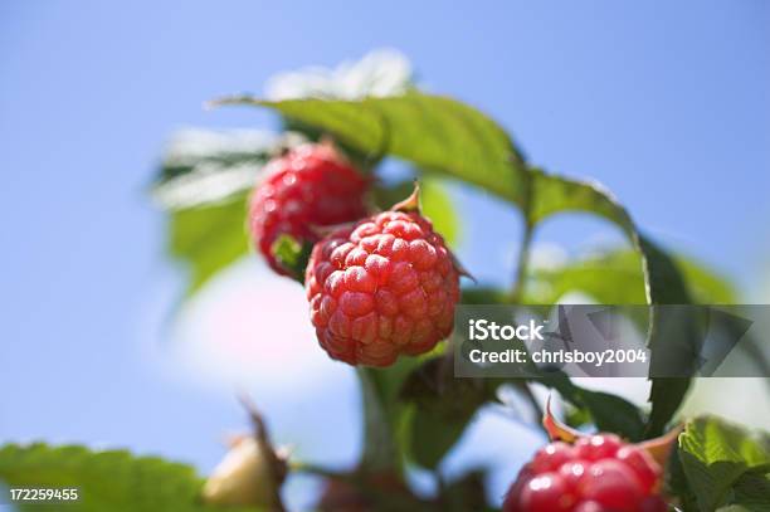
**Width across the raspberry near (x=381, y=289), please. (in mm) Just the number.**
17

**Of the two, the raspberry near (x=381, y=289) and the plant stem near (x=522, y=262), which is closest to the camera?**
raspberry

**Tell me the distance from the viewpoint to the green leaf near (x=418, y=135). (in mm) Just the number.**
213

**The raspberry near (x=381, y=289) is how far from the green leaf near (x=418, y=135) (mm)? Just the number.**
51

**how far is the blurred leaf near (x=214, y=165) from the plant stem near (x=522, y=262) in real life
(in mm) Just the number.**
51

